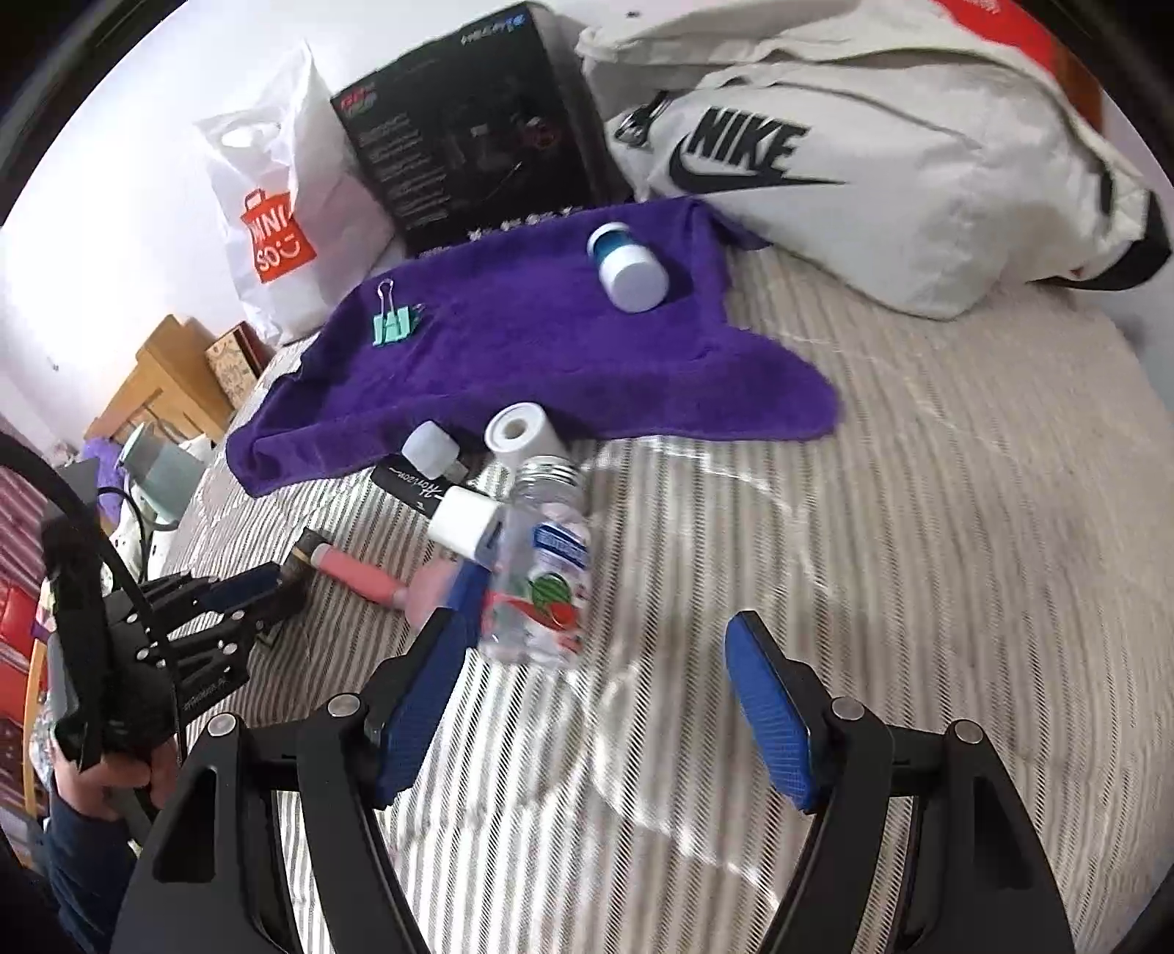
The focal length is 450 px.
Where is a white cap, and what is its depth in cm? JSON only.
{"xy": [430, 448], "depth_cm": 20.9}
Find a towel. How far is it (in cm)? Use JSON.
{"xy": [519, 319], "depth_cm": 29.3}
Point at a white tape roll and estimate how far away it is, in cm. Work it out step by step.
Position in the image: (519, 432)
Edge pixels: (495, 457), (551, 424)
Apparent span = sqrt((551 - 495)^2 + (457 - 424)^2) = 65 px
Physical span: about 2.8 cm
Depth = focal length * physical span / apparent span = 450 * 2.8 / 65 = 19.4 cm
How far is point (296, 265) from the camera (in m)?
0.338
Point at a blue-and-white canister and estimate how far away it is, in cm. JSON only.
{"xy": [633, 279], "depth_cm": 24.1}
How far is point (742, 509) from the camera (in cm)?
17.8
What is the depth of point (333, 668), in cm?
18.7
